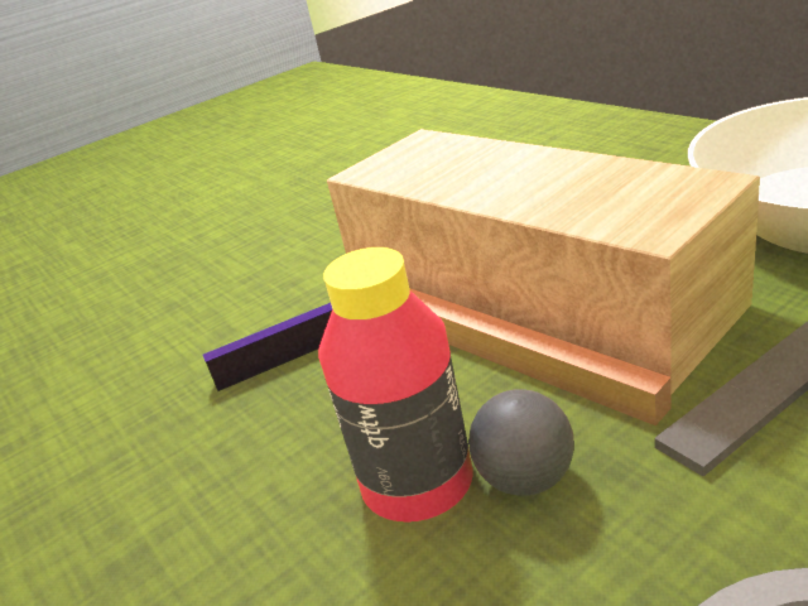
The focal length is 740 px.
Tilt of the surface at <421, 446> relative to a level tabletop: 90 degrees
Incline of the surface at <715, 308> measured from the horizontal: 90 degrees
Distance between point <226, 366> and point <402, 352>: 0.171 m
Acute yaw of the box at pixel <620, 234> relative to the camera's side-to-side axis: 44 degrees
